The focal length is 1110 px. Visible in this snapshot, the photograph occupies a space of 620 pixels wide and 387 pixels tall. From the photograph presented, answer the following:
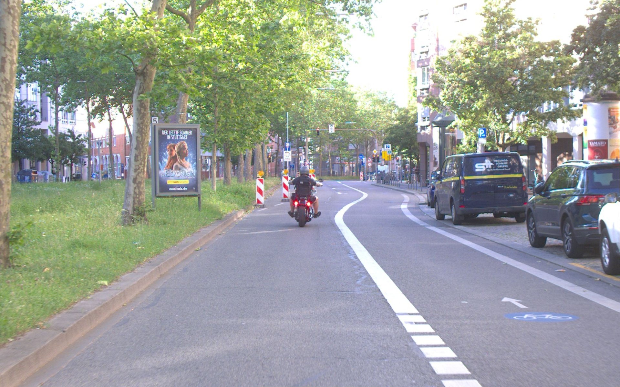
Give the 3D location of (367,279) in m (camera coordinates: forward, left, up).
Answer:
(15.09, -0.81, -1.22)

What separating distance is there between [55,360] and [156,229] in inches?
487

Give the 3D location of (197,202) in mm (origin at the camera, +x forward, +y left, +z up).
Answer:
(31355, 3131, -353)

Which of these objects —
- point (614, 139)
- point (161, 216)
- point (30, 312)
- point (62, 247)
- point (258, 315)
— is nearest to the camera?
point (30, 312)

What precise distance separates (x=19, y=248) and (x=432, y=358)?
6.56 m

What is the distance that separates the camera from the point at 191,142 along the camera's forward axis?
2992cm

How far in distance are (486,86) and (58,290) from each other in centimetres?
3768

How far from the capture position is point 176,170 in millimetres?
29657

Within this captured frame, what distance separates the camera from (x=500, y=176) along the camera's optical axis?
96.2 ft

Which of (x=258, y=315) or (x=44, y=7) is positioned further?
(x=44, y=7)

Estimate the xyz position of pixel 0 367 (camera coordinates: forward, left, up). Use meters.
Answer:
(7.42, 2.06, -1.19)

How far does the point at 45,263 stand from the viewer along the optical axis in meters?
13.7

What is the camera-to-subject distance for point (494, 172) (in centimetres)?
2930

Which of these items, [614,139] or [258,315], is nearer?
[258,315]

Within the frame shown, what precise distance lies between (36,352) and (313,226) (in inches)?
797

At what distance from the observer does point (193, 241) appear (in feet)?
67.1

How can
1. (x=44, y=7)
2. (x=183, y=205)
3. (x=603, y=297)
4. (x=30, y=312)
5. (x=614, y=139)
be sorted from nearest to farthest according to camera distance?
(x=30, y=312)
(x=603, y=297)
(x=183, y=205)
(x=614, y=139)
(x=44, y=7)

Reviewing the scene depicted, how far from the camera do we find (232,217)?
29.5 metres

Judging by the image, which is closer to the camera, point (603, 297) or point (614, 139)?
point (603, 297)

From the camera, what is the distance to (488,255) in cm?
1962

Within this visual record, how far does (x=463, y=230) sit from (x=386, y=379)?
786 inches

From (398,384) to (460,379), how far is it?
47 cm

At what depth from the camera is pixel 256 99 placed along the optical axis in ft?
152
